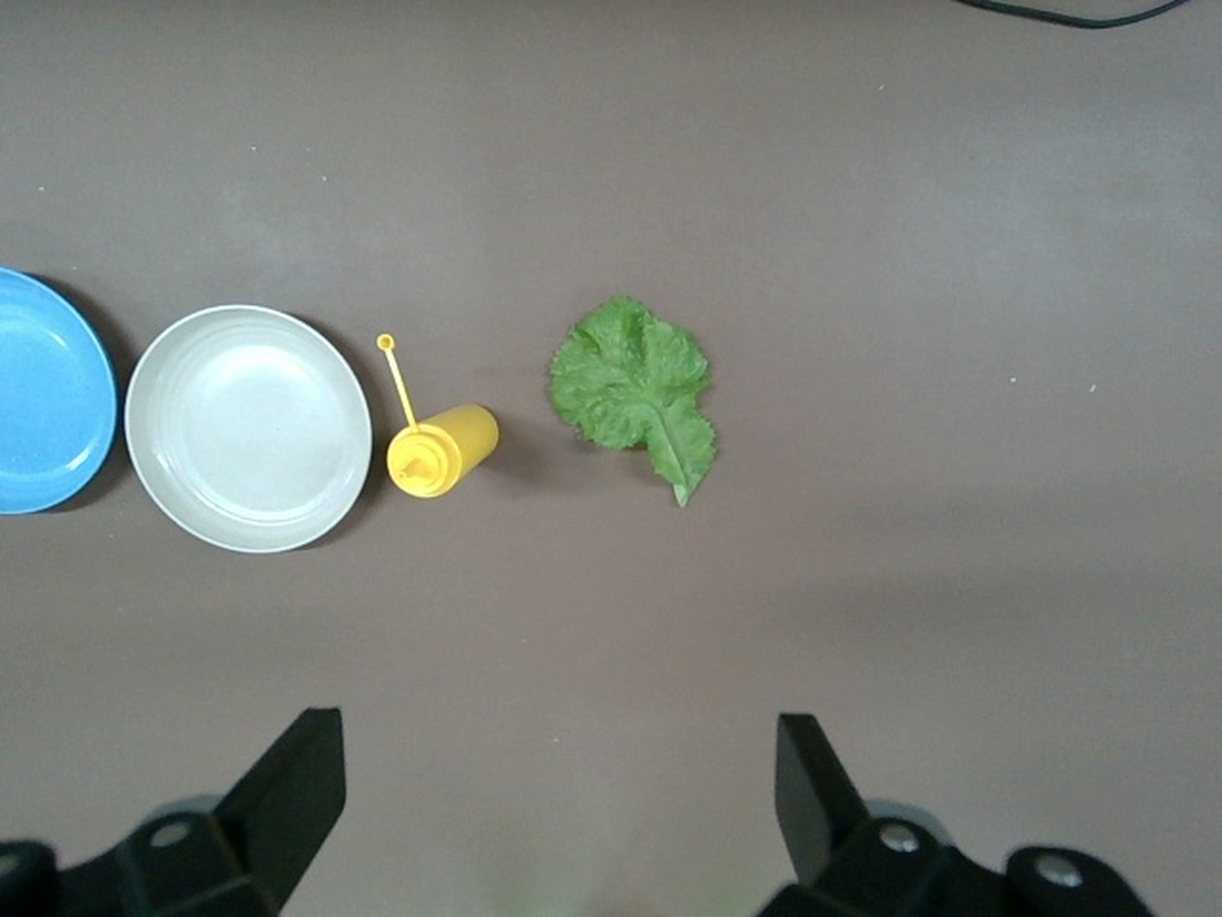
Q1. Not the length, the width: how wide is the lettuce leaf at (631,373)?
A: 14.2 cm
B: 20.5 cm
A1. A

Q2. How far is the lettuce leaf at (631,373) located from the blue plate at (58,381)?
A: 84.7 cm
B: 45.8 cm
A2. B

